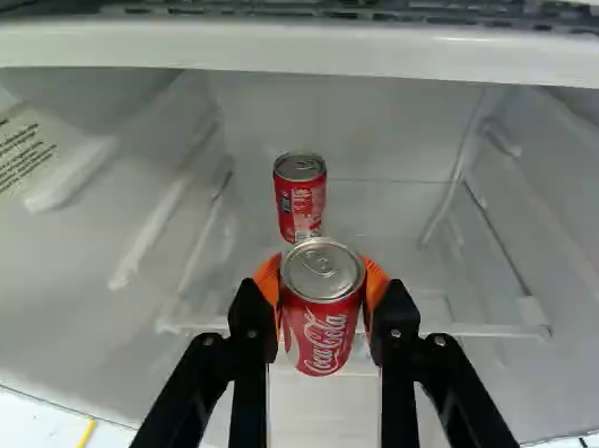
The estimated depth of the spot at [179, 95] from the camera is 0.297 m.
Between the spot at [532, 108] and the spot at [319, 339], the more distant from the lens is the spot at [532, 108].
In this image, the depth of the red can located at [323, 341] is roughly 0.156 m.
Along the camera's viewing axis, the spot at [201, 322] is 0.281 m out.
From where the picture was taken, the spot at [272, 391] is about 0.556 m away.
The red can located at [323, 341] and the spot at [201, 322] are 0.171 m apart.
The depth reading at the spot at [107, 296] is 0.217 m.
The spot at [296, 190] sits 0.278 m from the camera.
